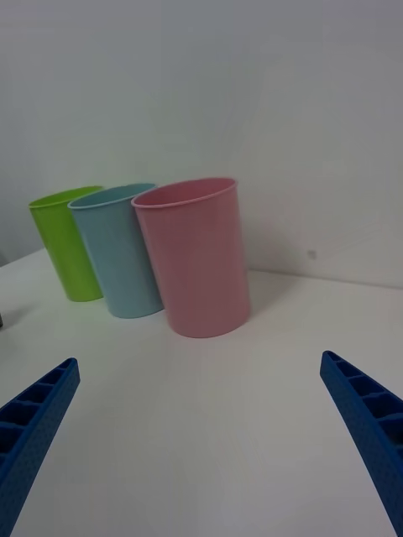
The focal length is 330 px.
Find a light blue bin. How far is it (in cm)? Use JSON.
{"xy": [117, 250], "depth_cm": 54.5}
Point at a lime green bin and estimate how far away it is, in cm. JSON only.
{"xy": [66, 242], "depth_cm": 64.9}
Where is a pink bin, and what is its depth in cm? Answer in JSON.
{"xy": [197, 256], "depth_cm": 44.9}
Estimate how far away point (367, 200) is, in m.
0.477
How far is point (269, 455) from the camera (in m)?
0.323
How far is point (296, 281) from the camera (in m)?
0.602
